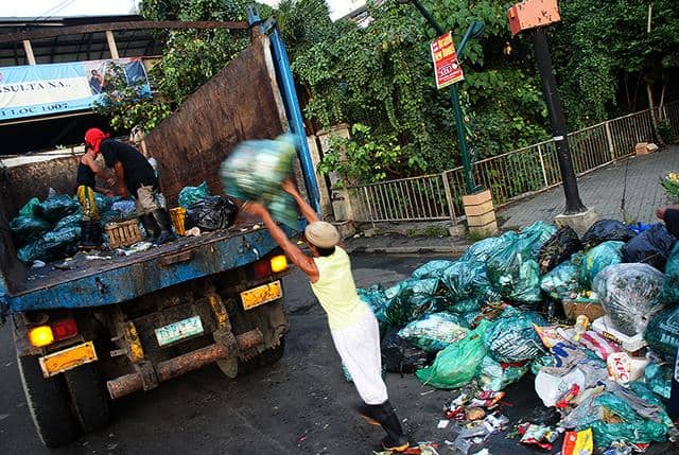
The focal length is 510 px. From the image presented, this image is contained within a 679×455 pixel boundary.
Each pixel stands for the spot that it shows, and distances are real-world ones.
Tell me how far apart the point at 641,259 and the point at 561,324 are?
73cm

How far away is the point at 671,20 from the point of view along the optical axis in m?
10.8

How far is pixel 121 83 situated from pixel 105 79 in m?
1.38

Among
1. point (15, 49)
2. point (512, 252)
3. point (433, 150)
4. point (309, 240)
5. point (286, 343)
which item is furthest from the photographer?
point (15, 49)

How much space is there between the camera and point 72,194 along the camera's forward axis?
6.38 m

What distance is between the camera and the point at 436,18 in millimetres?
10422

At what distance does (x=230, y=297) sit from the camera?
4.21 m

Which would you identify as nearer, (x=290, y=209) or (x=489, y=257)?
(x=290, y=209)

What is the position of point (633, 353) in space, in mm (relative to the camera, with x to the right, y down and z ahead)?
(1739, 746, 3002)

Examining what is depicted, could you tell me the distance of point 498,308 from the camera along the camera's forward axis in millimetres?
4195

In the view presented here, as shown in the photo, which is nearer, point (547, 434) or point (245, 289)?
point (547, 434)

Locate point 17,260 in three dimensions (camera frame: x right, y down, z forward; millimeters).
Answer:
(-2396, 245, 3781)

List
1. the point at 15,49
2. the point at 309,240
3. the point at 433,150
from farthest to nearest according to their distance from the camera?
the point at 15,49, the point at 433,150, the point at 309,240

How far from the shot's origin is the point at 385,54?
9.05 meters

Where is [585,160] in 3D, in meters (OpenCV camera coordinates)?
(5.36, -1.46, 11.09)

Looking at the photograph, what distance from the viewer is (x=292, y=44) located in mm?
13828

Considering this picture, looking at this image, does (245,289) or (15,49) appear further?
(15,49)

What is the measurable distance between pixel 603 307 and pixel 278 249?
7.72 feet

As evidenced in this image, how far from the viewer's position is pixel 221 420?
3.86m

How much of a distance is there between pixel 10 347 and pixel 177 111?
4545 millimetres

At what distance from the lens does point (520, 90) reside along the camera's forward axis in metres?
11.2

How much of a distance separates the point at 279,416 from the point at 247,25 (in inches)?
125

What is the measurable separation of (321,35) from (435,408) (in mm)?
12096
